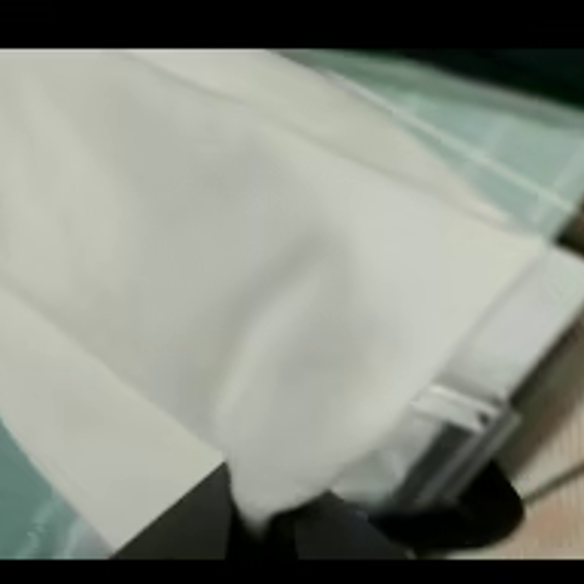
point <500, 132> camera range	40.4 cm.
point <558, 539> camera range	52.5 cm.
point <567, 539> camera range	52.7 cm.
